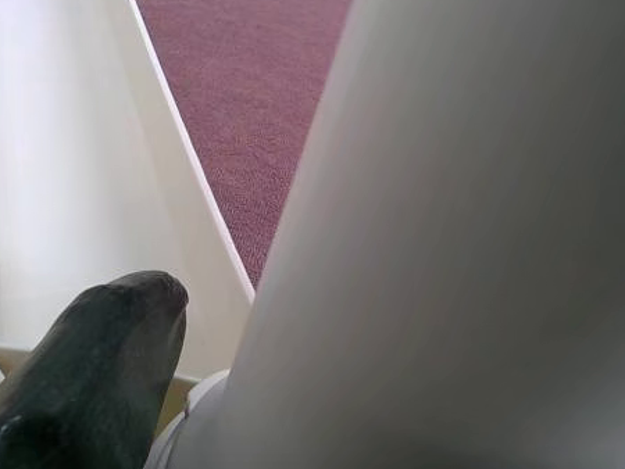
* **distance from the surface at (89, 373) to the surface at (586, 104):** 0.058 metres
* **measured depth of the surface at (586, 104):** 0.046 metres
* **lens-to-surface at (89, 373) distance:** 0.065 metres
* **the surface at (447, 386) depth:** 0.060 metres
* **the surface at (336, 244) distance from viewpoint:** 0.063 metres
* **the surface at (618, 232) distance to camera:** 0.049 metres
